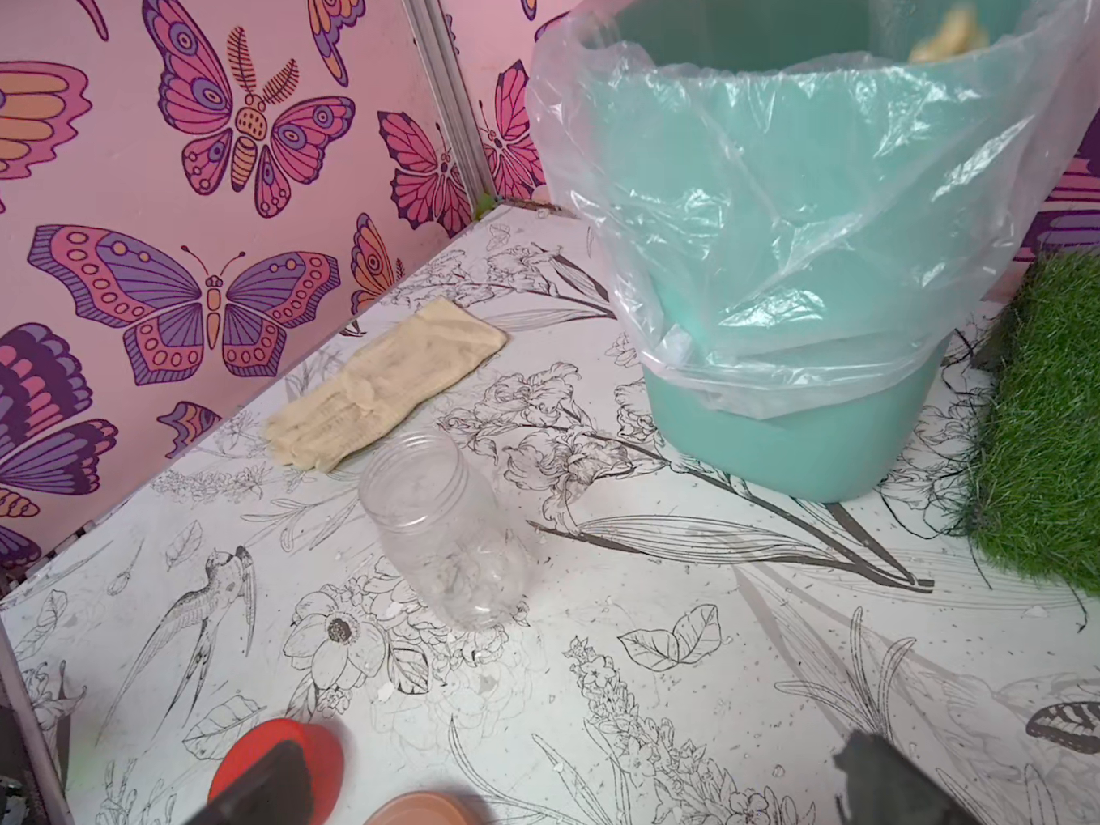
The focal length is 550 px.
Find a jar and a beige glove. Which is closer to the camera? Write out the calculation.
Jar: pixel (455, 548), depth: about 31.4 cm
Beige glove: pixel (439, 342), depth: about 60.1 cm
Compare the depths: 31.4 < 60.1
Closer to the camera: jar
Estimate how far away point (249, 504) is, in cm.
51.6
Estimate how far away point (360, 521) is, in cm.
47.4
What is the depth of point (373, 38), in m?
0.665
